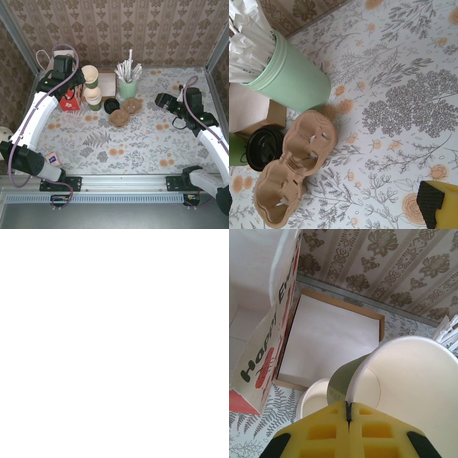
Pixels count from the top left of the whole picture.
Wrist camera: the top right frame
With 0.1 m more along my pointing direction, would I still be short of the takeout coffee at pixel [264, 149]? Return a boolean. true
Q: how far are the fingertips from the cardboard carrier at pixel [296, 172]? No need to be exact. roughly 0.25 m
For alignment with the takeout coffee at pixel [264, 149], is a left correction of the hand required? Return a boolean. true
